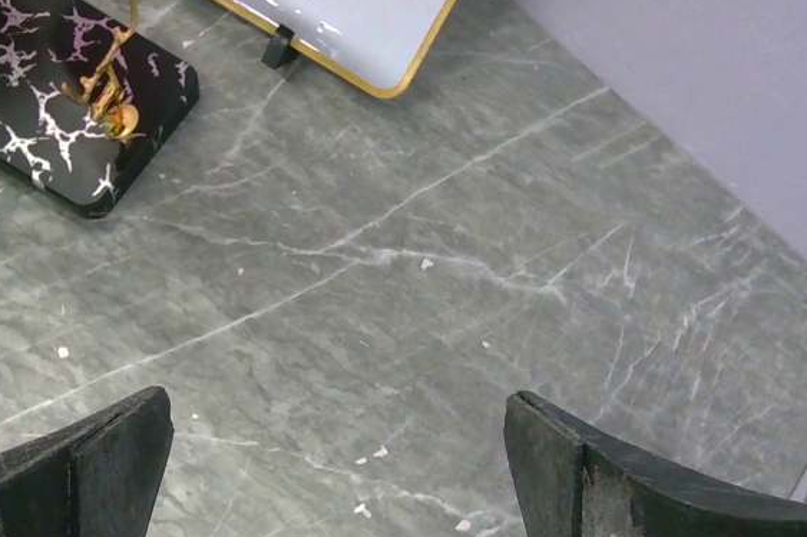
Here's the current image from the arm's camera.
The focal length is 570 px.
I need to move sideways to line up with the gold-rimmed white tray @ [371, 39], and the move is 0.01 m to the right.
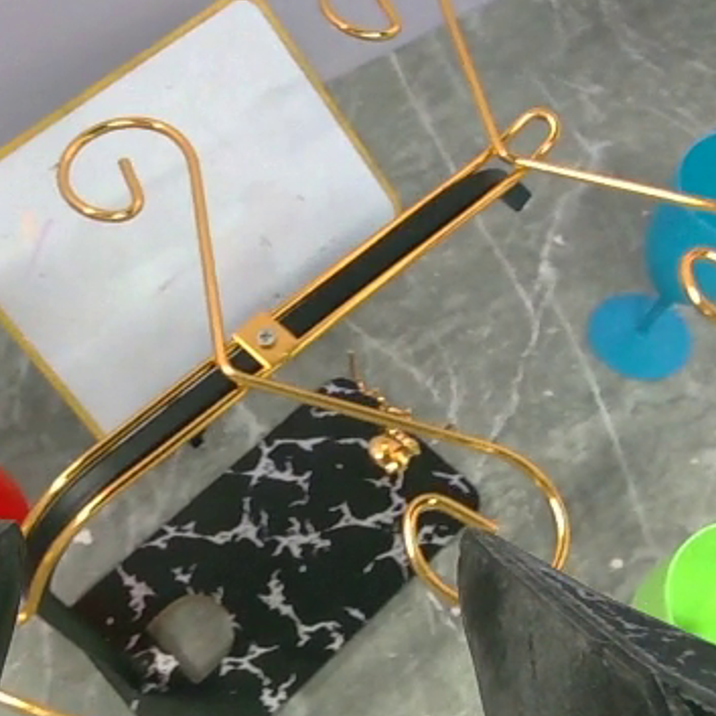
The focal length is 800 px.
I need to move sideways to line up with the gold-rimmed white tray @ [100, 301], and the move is 0.10 m to the left.
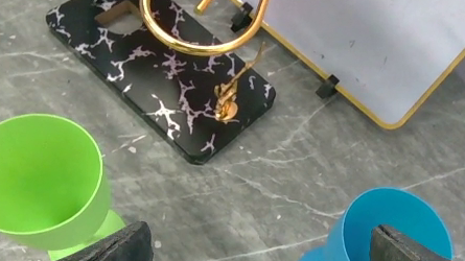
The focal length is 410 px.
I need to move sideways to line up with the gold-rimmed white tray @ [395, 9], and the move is 0.15 m to the right.
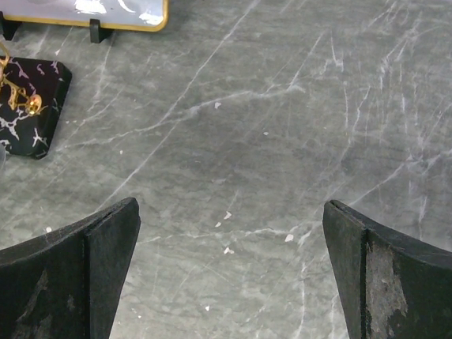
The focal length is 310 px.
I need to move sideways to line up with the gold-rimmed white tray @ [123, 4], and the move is 0.16 m to the left.
